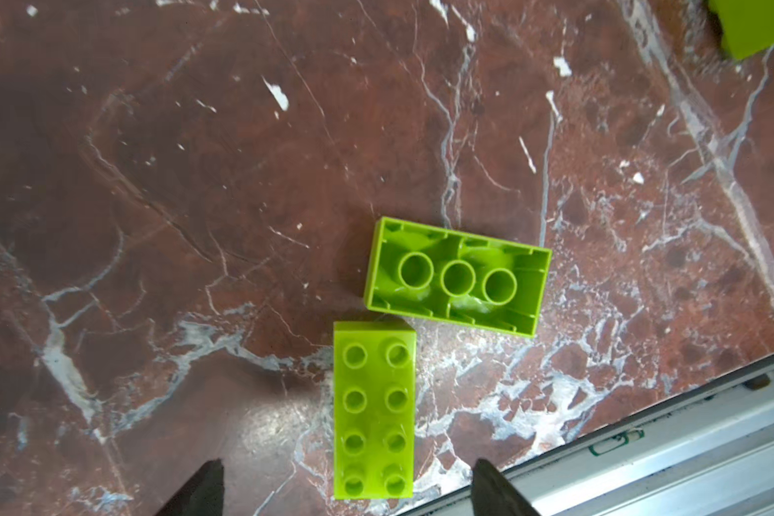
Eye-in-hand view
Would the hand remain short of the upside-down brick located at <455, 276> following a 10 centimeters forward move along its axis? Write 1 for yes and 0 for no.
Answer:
0
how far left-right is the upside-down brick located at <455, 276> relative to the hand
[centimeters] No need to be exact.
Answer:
4 centimeters right.
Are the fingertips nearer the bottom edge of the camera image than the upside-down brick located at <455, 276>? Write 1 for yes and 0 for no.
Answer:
1.
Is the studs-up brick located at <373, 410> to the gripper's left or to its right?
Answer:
It's right for the studs-up brick located at <373, 410>.
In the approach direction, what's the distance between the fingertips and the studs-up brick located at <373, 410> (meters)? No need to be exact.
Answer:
The studs-up brick located at <373, 410> is 0.03 meters ahead.
